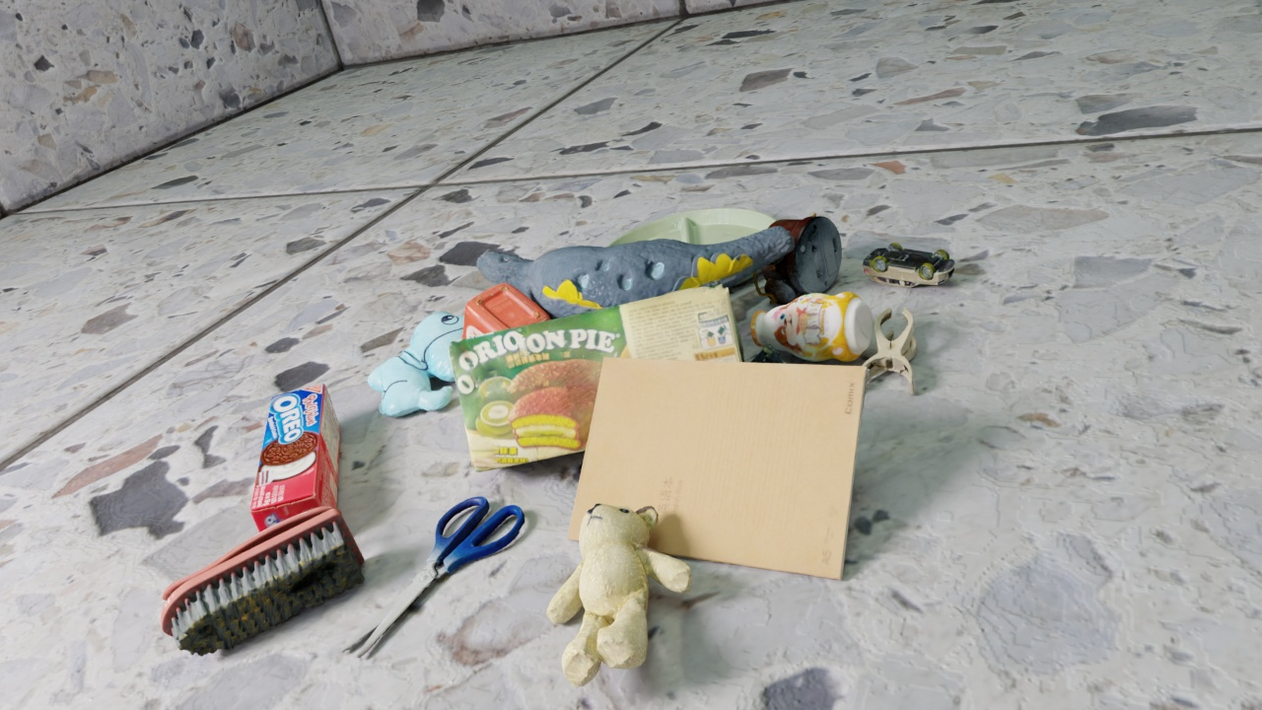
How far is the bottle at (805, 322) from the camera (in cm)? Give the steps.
Opposite edges: (750, 326), (874, 327)
Physical size ≈ 11.4 cm
Size in the image = √((874 - 750)² + (327 - 326)²) = 124 px
Focal length ≈ 900 px
Depth = focal length × physical size / size in the image = 900 × 11.4 / 124 = 82.7 cm
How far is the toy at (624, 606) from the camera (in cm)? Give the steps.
Opposite edges: (651, 506), (579, 686)
Physical size ≈ 12.6 cm
Size in the image = √((651 - 579)² + (686 - 506)²) = 194 px
Depth = focal length × physical size / size in the image = 900 × 12.6 / 194 = 58.5 cm
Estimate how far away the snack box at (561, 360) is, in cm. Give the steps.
Opposite edges: (461, 408), (741, 347)
Physical size ≈ 24.3 cm
Size in the image = √((741 - 461)² + (408 - 347)²) = 287 px
Depth = focal length × physical size / size in the image = 900 × 24.3 / 287 = 76.2 cm
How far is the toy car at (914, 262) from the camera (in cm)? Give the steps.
Opposite edges: (863, 260), (953, 273)
Physical size ≈ 9.3 cm
Size in the image = √((953 - 863)² + (273 - 260)²) = 91 px
Depth = focal length × physical size / size in the image = 900 × 9.3 / 91 = 92.0 cm
